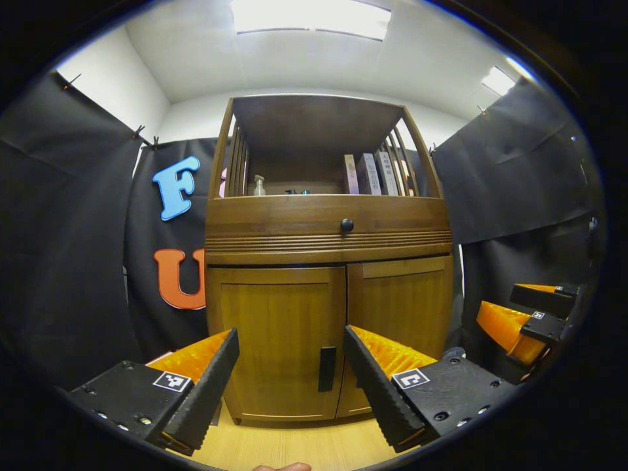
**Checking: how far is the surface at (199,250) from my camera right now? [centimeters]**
Its depth is about 76.6 centimeters.

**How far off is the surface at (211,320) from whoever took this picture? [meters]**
It's roughly 0.322 meters from the lens.

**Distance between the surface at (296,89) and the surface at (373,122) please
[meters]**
My estimate is 1.935 meters.

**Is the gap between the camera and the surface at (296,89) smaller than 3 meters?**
yep

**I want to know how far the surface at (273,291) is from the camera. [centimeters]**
I'd say 35.1 centimeters.

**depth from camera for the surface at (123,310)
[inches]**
Close to 20.1 inches.

